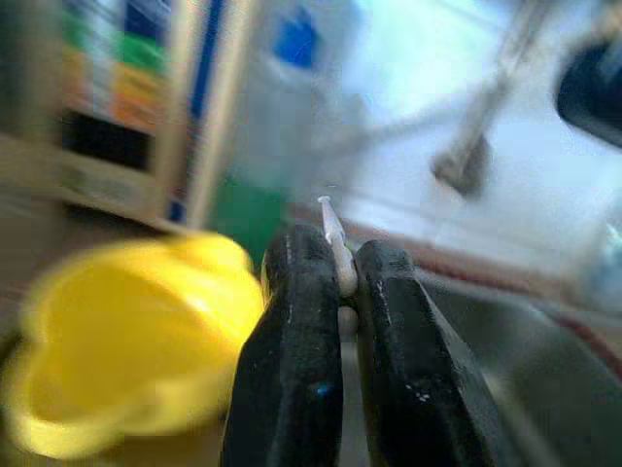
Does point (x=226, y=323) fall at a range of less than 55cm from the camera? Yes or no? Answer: Yes
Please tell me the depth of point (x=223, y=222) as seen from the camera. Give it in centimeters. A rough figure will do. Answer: Its depth is about 33cm.
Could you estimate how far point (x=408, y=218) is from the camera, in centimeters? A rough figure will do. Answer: Point (x=408, y=218) sits about 55cm away.
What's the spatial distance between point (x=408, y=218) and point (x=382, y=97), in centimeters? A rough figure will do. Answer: About 17cm, straight-line.
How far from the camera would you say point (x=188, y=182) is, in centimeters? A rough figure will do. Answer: 31cm.
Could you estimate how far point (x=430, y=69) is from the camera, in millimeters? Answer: It's roughly 467mm from the lens.
